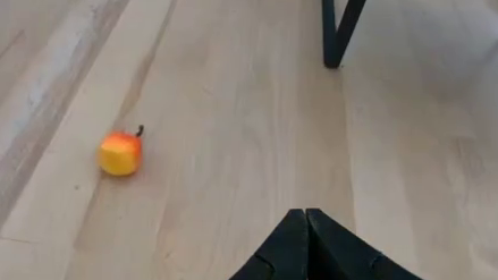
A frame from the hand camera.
| breadth of the orange fruit | 29 mm |
| the orange fruit depth value | 252 mm |
